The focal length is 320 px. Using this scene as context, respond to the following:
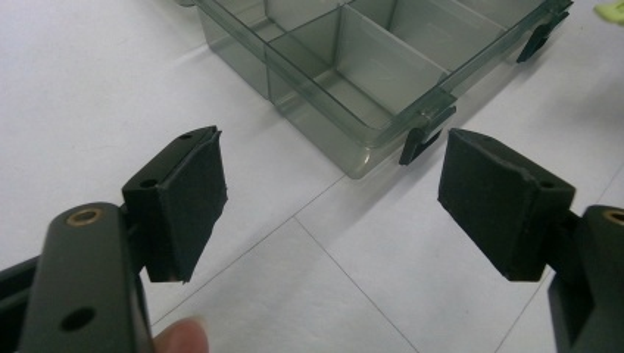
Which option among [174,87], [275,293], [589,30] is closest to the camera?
[275,293]

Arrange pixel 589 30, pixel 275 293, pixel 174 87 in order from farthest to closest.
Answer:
1. pixel 589 30
2. pixel 174 87
3. pixel 275 293

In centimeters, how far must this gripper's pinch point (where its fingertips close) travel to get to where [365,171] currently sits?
4.6

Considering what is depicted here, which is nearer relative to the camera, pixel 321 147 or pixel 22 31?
pixel 321 147

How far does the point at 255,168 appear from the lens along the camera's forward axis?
15.4 centimetres

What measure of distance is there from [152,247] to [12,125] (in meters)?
0.142

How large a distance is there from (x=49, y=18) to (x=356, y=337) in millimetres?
251

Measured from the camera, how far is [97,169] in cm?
14.7

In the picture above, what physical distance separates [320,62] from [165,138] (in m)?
0.090

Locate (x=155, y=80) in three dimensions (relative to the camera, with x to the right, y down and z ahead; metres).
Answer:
(-0.088, -0.054, 0.177)

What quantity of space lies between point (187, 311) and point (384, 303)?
77 mm

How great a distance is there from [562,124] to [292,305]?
0.598 feet

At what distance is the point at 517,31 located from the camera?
0.158 m

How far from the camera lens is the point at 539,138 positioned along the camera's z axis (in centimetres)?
17.6

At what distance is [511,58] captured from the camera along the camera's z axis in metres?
0.208

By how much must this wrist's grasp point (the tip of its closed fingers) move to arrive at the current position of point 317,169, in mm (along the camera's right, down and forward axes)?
(-2, 1, 48)

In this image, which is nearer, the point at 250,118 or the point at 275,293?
the point at 275,293

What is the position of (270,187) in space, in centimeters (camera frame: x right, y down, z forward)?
(-2.0, 0.5, 14.9)

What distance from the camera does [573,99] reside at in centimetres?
19.4

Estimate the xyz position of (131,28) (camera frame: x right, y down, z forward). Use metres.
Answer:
(-0.112, -0.092, 0.197)

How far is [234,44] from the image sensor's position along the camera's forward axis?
0.160m

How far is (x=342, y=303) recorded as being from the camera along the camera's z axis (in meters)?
0.126

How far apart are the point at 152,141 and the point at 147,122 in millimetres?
13

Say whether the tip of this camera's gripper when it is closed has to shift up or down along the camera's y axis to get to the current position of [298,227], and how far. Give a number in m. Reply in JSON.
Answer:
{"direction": "down", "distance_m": 0.027}

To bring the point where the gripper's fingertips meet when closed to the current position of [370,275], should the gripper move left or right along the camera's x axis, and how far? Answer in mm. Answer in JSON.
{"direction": "right", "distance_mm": 19}

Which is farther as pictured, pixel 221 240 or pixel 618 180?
pixel 618 180

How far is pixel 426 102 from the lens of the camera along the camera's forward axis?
0.129 meters
